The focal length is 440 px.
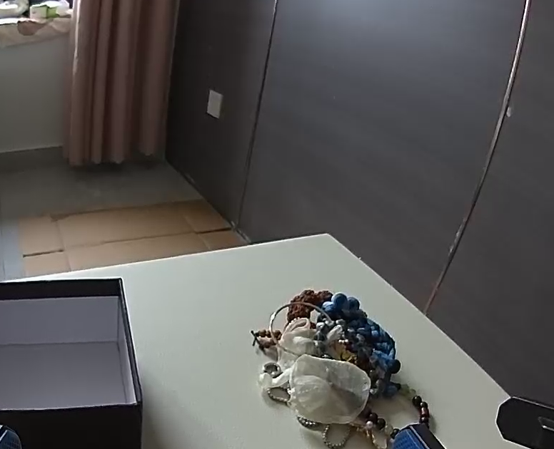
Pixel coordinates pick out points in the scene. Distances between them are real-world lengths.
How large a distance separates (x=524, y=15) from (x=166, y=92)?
145.5 cm

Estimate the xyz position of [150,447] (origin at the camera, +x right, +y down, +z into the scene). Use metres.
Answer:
(-0.074, 0.134, 0.233)

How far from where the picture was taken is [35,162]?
1.616 metres

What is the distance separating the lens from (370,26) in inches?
35.05

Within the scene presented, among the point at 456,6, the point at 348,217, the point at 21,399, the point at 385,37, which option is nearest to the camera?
the point at 21,399

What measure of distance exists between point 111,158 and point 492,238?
1.443m

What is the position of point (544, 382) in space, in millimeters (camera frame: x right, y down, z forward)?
(466, 238, 612)

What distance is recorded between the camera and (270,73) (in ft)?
3.986

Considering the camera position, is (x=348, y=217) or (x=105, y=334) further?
(x=348, y=217)

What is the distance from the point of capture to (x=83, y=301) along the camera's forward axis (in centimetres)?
27.8

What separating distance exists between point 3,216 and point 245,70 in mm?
927

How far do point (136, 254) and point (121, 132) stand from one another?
65.4 cm

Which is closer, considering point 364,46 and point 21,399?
point 21,399

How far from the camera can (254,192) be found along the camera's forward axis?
1349 mm

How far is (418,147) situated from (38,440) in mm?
808

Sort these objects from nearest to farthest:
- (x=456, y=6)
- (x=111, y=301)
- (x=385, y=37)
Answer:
(x=111, y=301) < (x=456, y=6) < (x=385, y=37)

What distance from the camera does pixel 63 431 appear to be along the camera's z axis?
0.599 ft

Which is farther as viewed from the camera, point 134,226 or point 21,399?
point 134,226

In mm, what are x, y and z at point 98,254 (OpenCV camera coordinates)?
(-508, 77, 1187)

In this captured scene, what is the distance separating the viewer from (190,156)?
1.695m

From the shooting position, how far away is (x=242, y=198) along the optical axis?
4.617 feet

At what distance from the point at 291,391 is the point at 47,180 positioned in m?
1.600

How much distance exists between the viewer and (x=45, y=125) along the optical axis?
159.6 centimetres
